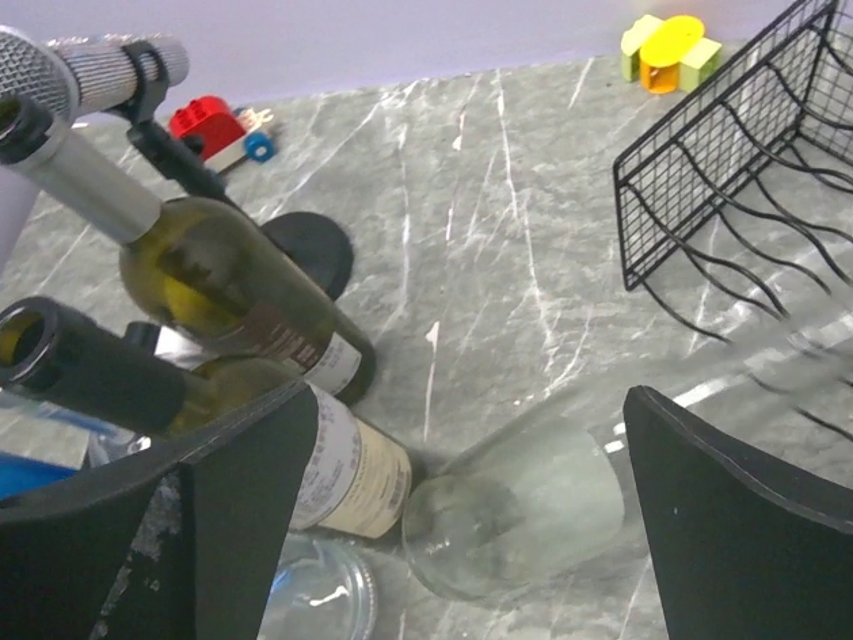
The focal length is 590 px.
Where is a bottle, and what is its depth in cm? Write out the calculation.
Location: (212, 281)
Opposite edges: (142, 309), (202, 197)
Size in the image = √((202 - 142)² + (309 - 197)²) = 127 px
Actual size ≈ 6.5 cm
Depth = focal length · actual size / size in the image = 590 · 6.5 / 127 = 30.2 cm
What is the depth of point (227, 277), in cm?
30.9
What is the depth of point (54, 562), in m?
0.063
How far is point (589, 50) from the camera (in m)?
0.560
